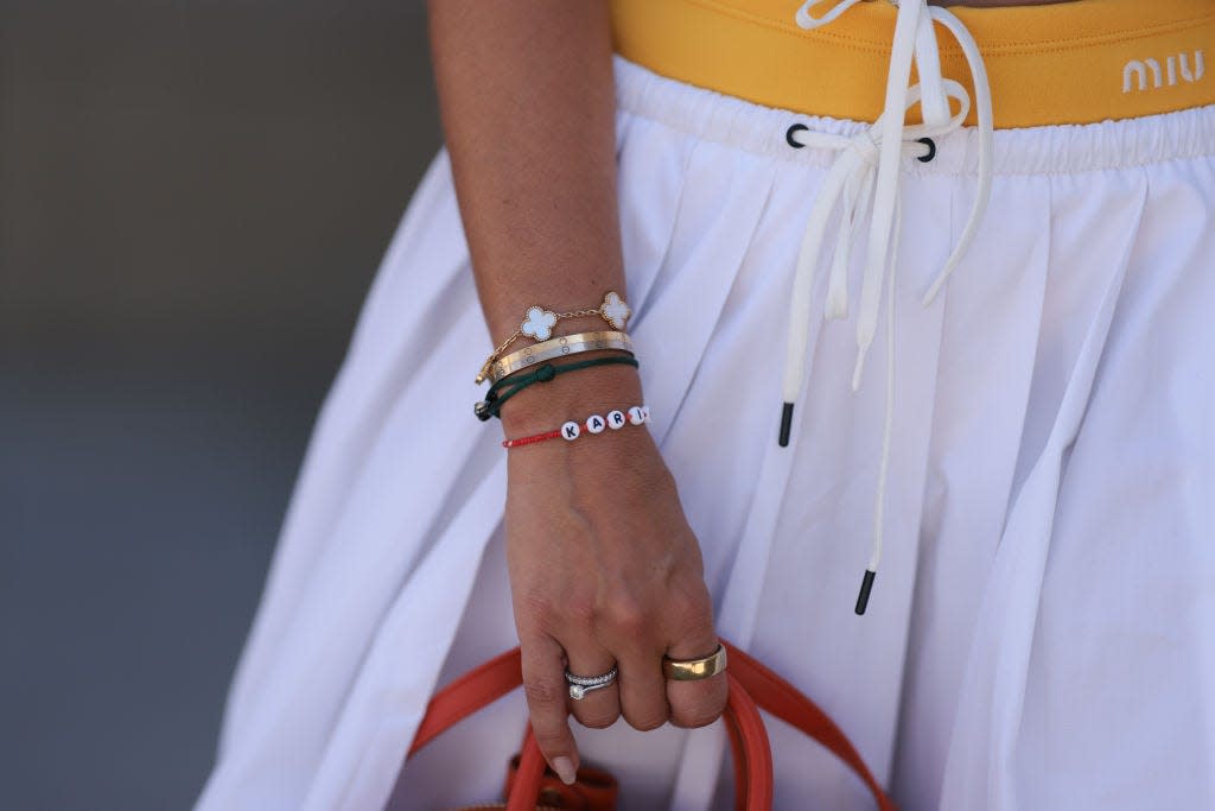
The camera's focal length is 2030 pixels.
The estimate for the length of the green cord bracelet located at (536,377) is 0.064 meters.
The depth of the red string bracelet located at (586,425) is 0.771 meters.
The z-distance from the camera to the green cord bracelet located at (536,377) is 0.775 meters.
